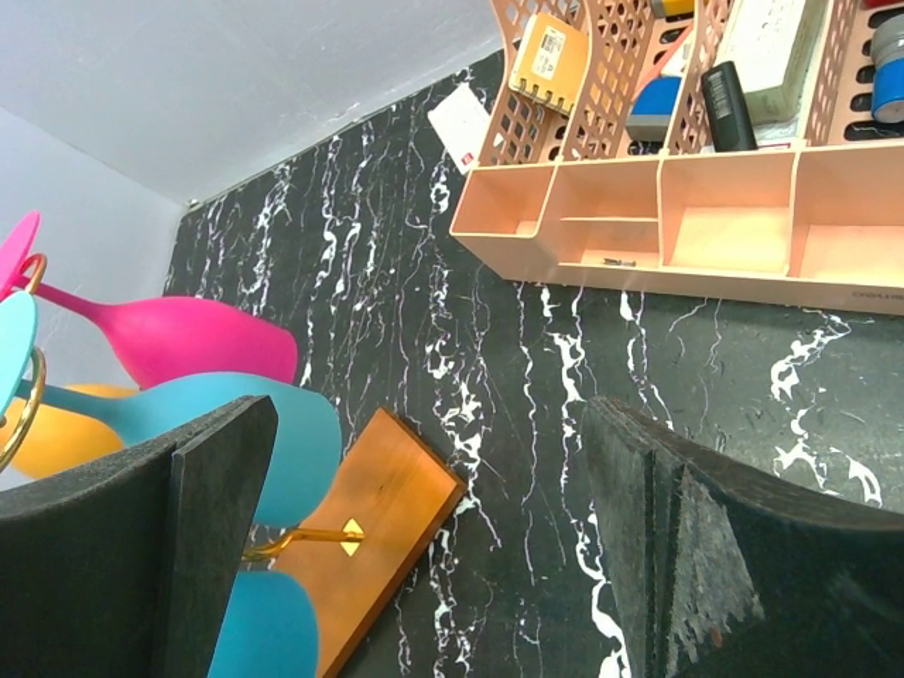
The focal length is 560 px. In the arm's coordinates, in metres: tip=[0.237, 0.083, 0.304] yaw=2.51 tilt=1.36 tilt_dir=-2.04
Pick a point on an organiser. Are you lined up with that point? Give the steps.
Organiser: at (664, 226)
Spot straight below the gripper: (687, 515)
Gap right in the image ≈ 0.030 m (measured in the arm's xy plane; from this camera angle, the point appears left of the landing spot)
Gap up in the image ≈ 0.187 m
Image right, in the arm's axes = (cos(yaw), sin(yaw)) = (cos(2.51), sin(2.51)) = (-0.807, 0.590)
Image up, in the arm's axes = (-sin(yaw), cos(yaw)) = (-0.590, -0.807)
Move = gap right · image right + gap up · image up = 0.030 · (-0.807, 0.590) + 0.187 · (-0.590, -0.807) = (-0.135, -0.133) m
Goal = tip + move = (0.237, 0.083) + (-0.135, -0.133) = (0.102, -0.050) m
Length of the move = √((-0.135)² + (-0.133)²) = 0.190 m
Lined up (within 0.02 m)? 0.190 ≥ 0.02, so no
